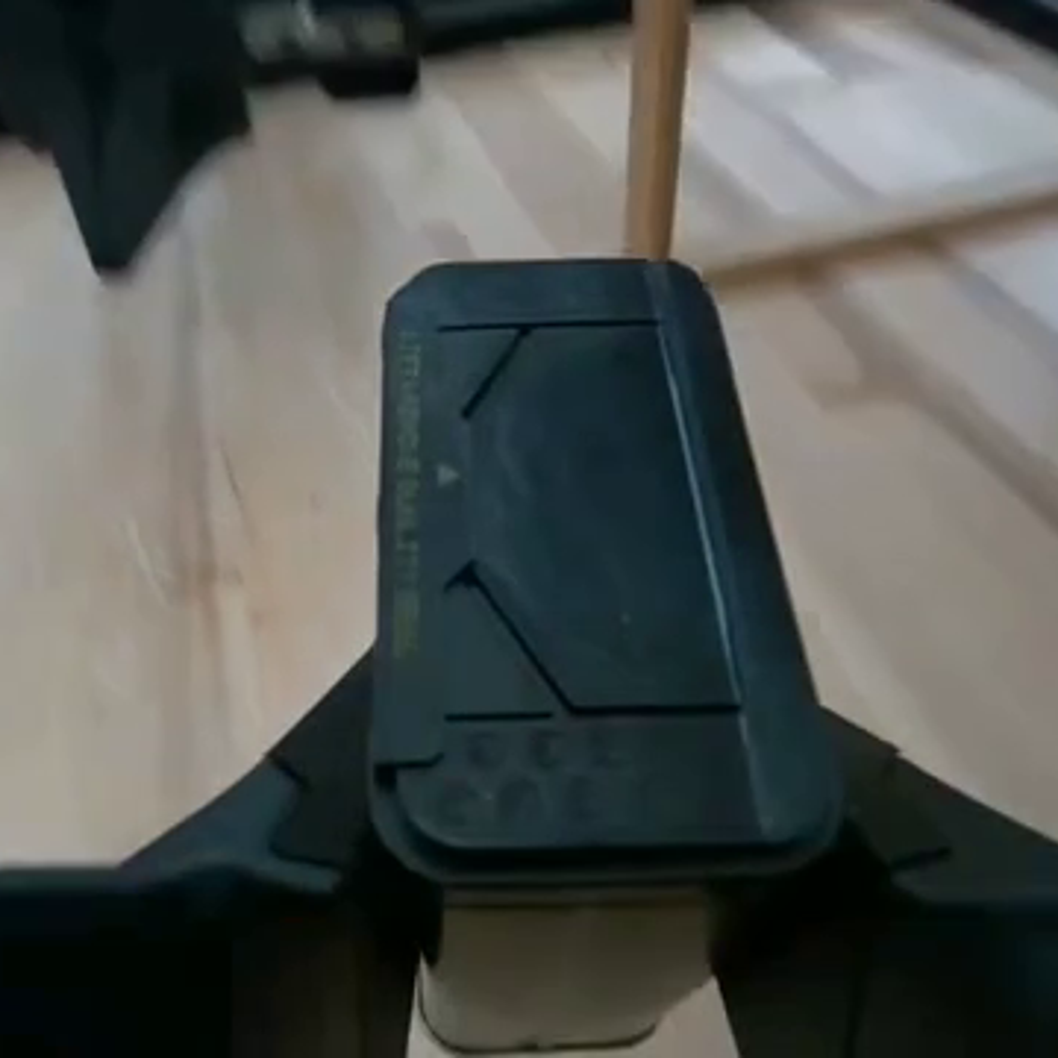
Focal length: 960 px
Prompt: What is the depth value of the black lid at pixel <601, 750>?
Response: 0.07 meters

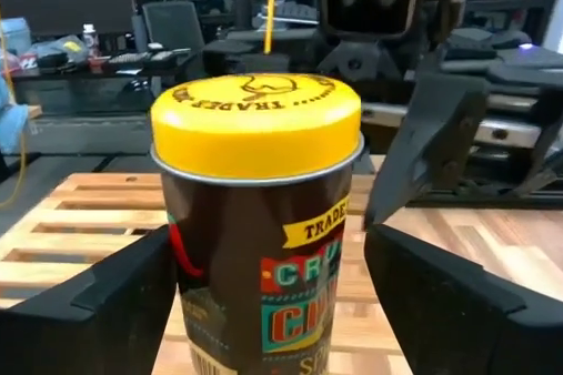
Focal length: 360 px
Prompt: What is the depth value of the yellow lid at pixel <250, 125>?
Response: 0.07 meters

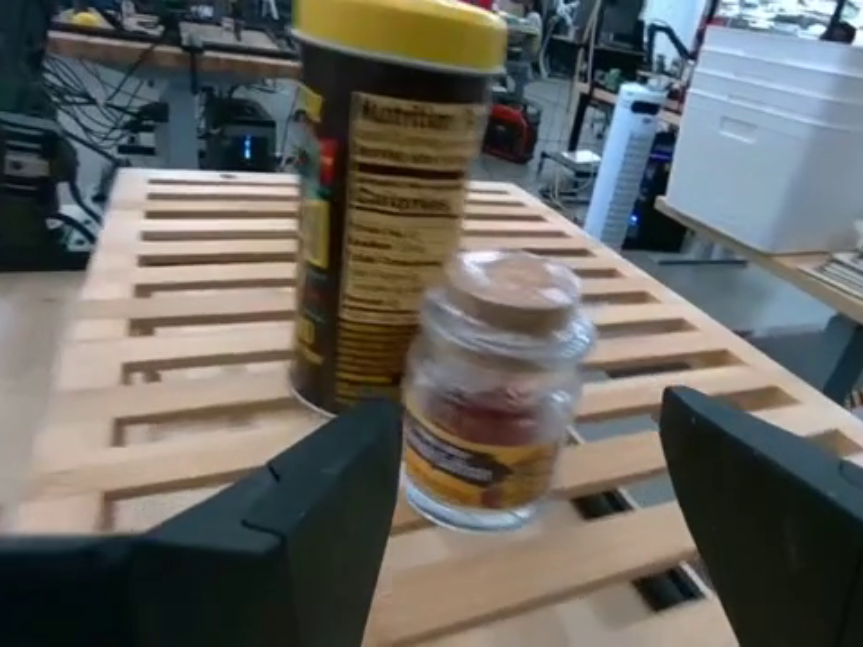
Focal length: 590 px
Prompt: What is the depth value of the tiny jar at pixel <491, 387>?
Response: 0.12 meters

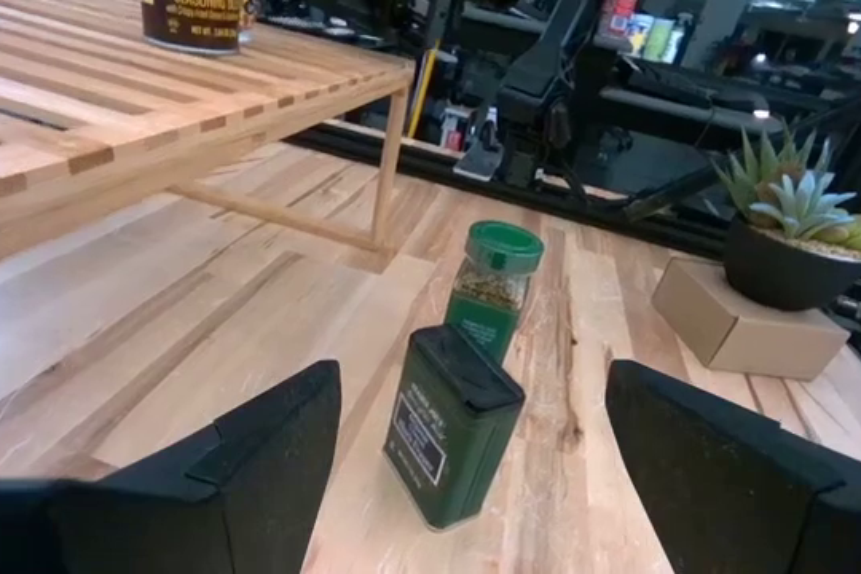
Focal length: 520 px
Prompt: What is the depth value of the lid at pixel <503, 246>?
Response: 0.29 meters

